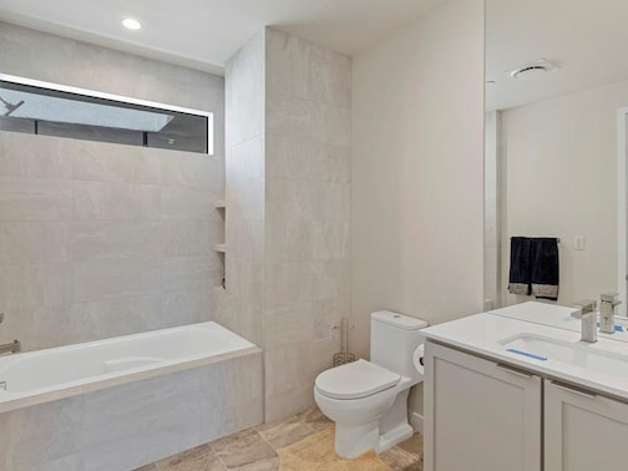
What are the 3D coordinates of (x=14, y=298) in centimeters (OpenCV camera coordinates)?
(-198, 41, 257)

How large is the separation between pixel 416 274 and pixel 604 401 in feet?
4.32

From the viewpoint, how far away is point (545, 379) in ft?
4.08

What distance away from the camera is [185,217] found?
318 centimetres

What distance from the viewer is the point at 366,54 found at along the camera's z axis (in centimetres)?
274

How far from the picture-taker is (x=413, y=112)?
7.77 ft

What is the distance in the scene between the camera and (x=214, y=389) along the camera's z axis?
2.38 m

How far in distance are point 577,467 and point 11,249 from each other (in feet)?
10.5

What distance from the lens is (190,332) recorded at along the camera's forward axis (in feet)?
10.1

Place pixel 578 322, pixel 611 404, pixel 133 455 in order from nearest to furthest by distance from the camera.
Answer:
pixel 611 404 → pixel 578 322 → pixel 133 455

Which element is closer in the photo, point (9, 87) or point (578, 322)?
point (578, 322)

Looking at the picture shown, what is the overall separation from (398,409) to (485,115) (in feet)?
5.96

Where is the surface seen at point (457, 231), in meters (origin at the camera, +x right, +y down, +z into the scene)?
(0.83, -0.03, 2.12)

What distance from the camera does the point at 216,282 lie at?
3.34 metres

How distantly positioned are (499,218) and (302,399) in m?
1.81

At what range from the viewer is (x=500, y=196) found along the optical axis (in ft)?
6.30

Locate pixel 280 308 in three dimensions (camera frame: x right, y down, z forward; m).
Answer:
(-0.22, 0.50, 2.60)

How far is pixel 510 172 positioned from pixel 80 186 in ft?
9.28

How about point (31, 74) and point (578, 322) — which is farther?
point (31, 74)

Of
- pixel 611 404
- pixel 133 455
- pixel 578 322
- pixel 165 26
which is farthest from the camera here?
pixel 165 26

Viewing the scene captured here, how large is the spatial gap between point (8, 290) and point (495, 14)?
339cm

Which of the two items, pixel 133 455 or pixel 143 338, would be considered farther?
pixel 143 338

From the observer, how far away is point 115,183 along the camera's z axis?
288 cm
